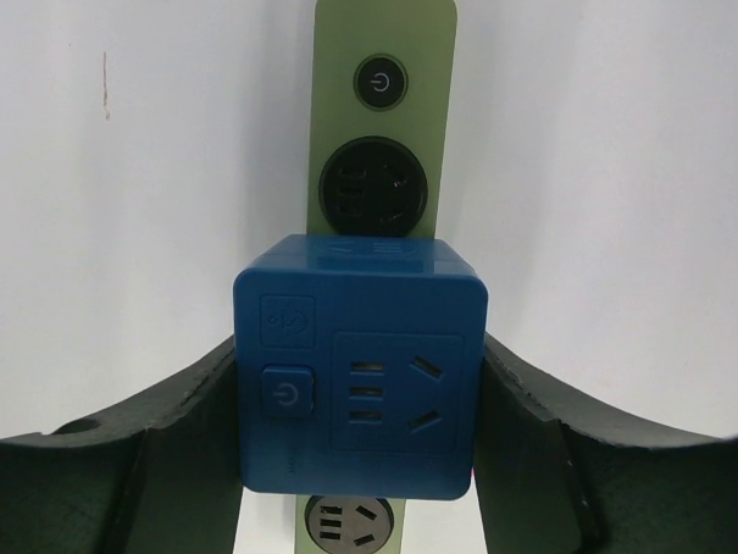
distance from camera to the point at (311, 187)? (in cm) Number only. 15.2
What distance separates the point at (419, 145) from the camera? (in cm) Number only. 14.7
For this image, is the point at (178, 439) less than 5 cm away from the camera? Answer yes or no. No.
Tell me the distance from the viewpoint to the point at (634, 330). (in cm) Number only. 18.6
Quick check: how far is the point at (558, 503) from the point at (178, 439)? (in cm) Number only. 6.2
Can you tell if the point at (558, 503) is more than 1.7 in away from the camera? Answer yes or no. Yes.
